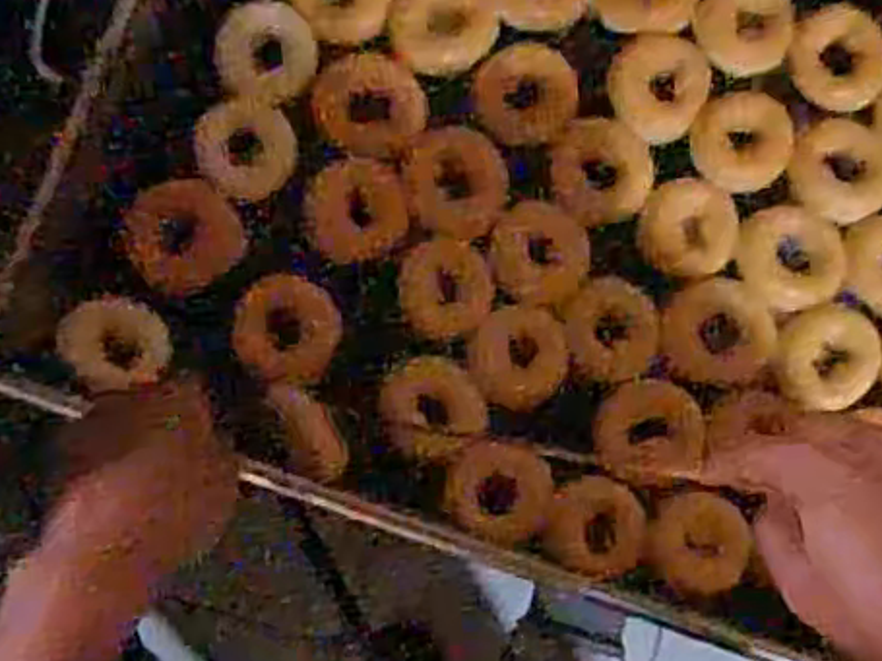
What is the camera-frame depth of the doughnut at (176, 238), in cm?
75.1
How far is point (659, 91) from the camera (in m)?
0.79
